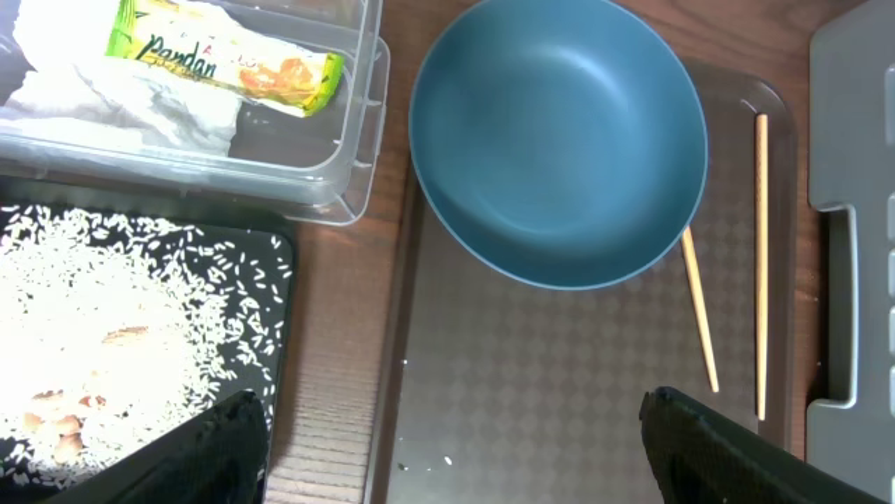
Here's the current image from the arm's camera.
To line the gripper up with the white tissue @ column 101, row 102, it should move 0.209m to the left and 0.034m up.
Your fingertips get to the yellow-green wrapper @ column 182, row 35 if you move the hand 0.171m to the left, 0.070m up and 0.247m forward.
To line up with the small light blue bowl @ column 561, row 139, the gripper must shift right.
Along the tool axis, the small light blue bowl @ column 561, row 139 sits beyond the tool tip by 0.273m.
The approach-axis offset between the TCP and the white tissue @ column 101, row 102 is 0.210m.
